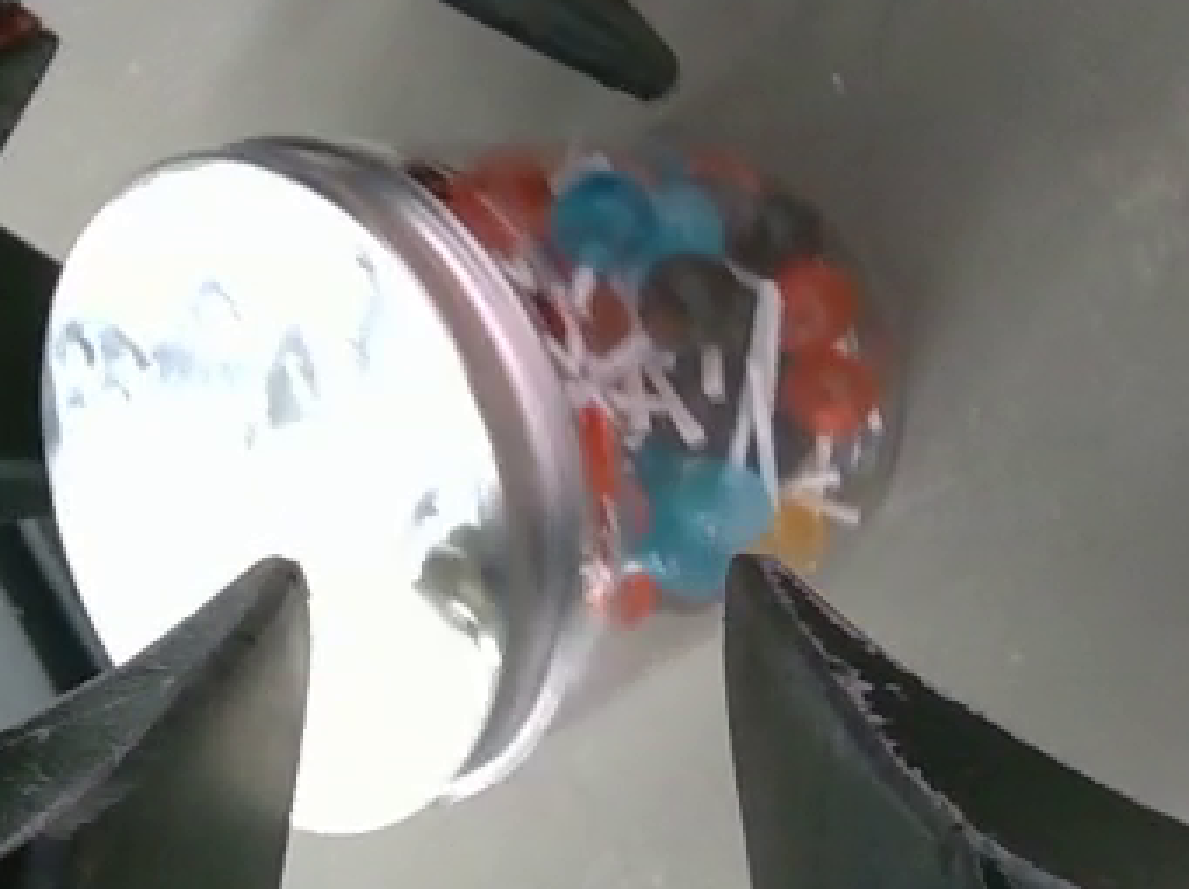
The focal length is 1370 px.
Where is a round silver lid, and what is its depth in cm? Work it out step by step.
Position in the image: (298, 374)
Edge pixels: (199, 158), (432, 800)
Apparent size = √((432 - 199)² + (800 - 158)²) = 683 px
Real size ≈ 7.9 cm
Distance = focal length × real size / apparent size = 1370 × 7.9 / 683 = 15.8 cm
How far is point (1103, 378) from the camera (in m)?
0.205
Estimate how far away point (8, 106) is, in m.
0.210
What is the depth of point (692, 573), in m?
0.178
